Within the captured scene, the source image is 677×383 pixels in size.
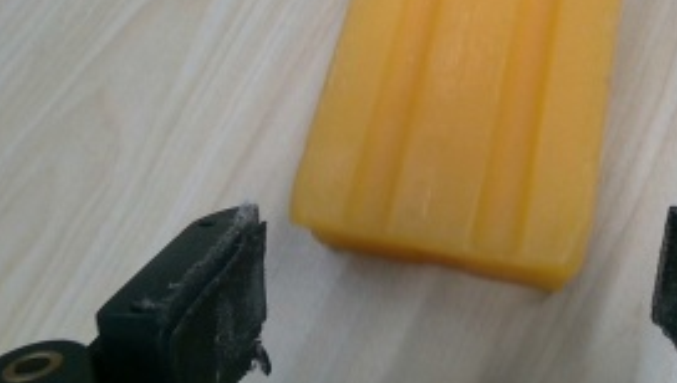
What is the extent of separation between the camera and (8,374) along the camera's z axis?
0.218ft

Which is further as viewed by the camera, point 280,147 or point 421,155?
point 280,147

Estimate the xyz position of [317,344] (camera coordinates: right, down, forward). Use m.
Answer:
(-0.005, 0.043, 0.152)

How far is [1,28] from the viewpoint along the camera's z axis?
223 millimetres

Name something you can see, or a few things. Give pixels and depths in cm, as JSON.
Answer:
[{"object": "block", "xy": [471, 80], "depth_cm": 13.0}]

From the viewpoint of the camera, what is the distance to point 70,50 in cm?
21.0

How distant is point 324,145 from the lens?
13.4 centimetres

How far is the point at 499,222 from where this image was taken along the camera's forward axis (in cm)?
11.8

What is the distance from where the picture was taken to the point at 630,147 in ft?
0.48

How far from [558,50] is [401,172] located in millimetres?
49

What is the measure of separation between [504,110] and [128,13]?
5.89 inches

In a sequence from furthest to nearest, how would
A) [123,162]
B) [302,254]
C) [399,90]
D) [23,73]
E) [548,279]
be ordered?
[23,73] → [123,162] → [302,254] → [399,90] → [548,279]

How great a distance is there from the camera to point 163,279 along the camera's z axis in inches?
2.92

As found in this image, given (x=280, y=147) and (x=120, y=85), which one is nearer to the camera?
(x=280, y=147)

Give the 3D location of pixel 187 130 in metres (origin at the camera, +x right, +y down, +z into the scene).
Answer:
(-0.048, -0.020, 0.186)

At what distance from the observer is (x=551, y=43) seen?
128mm

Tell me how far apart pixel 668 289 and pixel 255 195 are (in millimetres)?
119

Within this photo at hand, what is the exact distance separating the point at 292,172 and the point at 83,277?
73 mm
